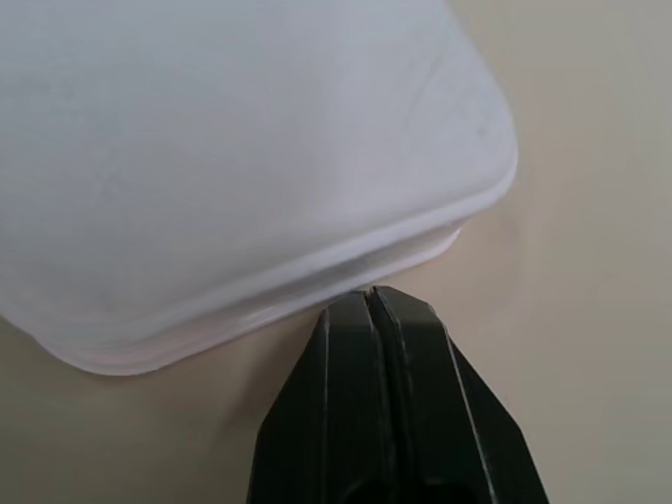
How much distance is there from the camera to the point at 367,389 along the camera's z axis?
63 mm

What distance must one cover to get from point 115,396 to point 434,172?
2.62 inches

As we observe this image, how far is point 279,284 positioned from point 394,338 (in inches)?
0.82

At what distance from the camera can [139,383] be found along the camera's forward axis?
3.58 inches

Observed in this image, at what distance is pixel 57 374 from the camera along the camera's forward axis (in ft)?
0.290

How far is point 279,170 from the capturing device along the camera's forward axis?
0.088 meters

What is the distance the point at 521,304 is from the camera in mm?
111

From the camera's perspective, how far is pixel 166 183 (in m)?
0.083

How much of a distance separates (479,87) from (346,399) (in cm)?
7.0

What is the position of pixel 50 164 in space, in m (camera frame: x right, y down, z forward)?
(-0.044, -0.014, 0.082)

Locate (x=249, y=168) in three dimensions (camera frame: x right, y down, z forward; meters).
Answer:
(-0.014, -0.013, 0.087)

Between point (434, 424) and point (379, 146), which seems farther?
point (379, 146)

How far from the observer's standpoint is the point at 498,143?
0.101 m

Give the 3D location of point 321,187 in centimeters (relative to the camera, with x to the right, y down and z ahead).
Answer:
(-0.2, -1.1, 8.8)

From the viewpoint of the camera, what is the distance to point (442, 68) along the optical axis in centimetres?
10.3

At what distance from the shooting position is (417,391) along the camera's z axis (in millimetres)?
63

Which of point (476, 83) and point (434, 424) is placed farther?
point (476, 83)

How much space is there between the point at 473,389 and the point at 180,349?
2.03 inches

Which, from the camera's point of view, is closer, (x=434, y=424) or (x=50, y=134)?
(x=434, y=424)
